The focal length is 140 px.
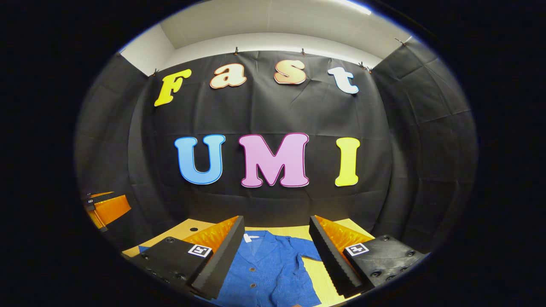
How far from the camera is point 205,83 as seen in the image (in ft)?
2.17

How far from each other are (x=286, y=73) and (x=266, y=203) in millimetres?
931

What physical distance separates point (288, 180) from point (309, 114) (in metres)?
0.44

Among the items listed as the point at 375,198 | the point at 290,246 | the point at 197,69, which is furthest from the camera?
the point at 375,198

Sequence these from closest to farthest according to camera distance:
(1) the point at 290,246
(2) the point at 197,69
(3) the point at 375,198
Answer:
(1) the point at 290,246, (2) the point at 197,69, (3) the point at 375,198

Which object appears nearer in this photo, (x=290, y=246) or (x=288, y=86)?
(x=290, y=246)

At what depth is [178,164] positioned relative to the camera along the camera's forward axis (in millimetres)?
676

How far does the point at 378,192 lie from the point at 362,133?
0.50 metres

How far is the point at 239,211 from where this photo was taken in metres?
0.73

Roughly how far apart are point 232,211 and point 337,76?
1280mm

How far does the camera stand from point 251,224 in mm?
742

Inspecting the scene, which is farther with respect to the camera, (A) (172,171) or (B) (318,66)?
(B) (318,66)

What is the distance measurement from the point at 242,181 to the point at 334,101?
782 millimetres

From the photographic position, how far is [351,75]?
2.528 feet

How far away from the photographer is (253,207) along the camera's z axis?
0.73 meters

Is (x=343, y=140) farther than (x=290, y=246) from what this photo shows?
Yes

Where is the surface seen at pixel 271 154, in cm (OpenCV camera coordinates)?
(-1.0, -1.4, 70.5)

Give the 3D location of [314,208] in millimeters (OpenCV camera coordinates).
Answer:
(240, 350, 734)

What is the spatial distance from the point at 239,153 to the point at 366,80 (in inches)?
47.50

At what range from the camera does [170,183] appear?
0.69 m

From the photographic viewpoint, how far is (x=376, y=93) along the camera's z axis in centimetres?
77.1

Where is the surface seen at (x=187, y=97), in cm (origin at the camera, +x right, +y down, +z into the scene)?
(-54.4, -42.9, 65.1)

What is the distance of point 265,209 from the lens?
0.73 metres
